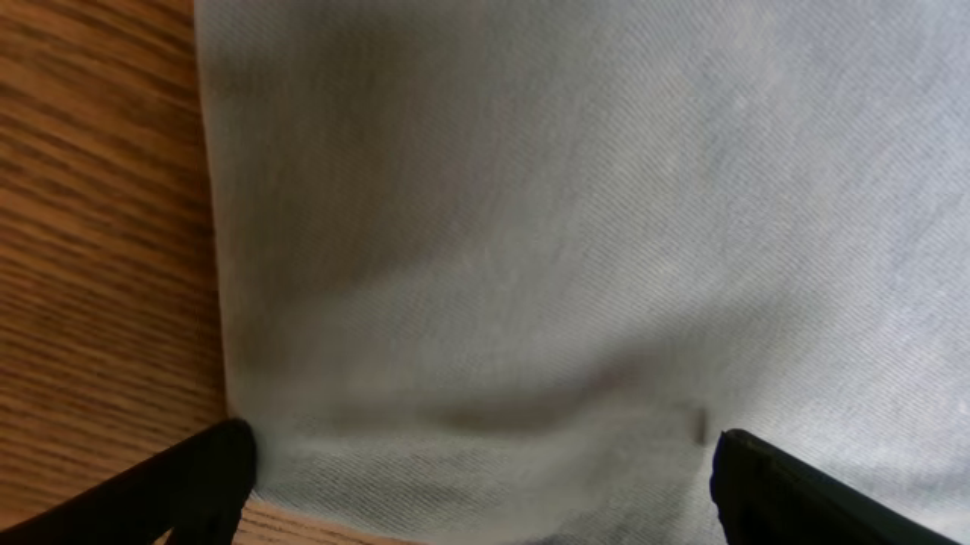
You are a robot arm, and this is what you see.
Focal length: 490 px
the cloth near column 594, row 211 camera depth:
88 mm.
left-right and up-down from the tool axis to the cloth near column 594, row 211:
Right 20 mm, then up 44 mm.
